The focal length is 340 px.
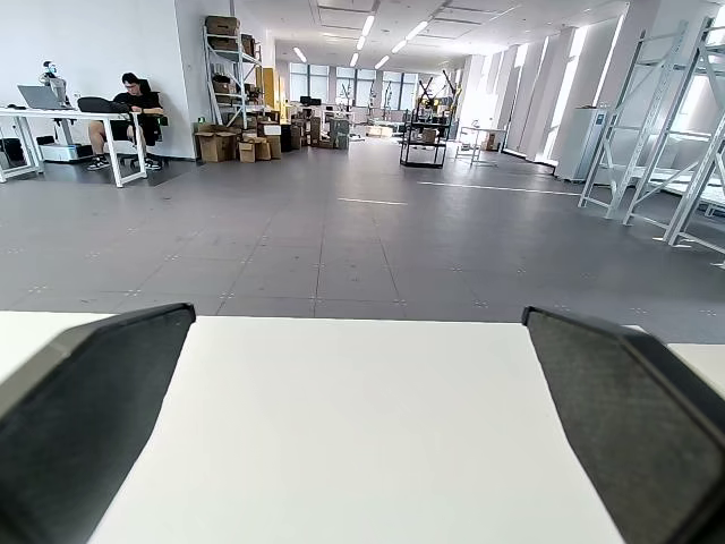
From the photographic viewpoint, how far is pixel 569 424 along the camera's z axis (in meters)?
0.080

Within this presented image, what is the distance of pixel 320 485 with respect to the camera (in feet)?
0.851

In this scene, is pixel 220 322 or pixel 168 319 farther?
pixel 220 322

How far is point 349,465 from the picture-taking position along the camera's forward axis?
0.274 meters

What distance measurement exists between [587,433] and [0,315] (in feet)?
1.875

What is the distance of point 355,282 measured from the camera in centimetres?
168.7

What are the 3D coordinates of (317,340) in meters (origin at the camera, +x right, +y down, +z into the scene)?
(-0.052, 0.057, 0.399)

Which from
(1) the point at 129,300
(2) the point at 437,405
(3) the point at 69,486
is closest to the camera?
(3) the point at 69,486

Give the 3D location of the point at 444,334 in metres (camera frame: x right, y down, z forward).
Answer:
(0.104, 0.055, 0.436)

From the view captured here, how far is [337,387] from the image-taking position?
0.342 metres

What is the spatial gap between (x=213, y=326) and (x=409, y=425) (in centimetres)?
24.9

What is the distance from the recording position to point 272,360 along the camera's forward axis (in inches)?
14.35

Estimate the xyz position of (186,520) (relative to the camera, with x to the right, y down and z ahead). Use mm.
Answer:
(-117, 152, 227)

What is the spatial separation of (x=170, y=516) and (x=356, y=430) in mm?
145

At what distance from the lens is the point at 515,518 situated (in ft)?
0.815

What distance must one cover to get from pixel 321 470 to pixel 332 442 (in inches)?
1.01

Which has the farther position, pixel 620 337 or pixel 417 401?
pixel 417 401

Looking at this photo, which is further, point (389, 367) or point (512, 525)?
point (389, 367)

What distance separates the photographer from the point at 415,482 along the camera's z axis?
0.266m

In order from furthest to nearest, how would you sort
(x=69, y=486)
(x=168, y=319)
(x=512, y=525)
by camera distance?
(x=512, y=525), (x=168, y=319), (x=69, y=486)

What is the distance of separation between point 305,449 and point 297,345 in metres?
0.130

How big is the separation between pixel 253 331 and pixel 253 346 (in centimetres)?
2.6

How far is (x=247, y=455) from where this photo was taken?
274 millimetres
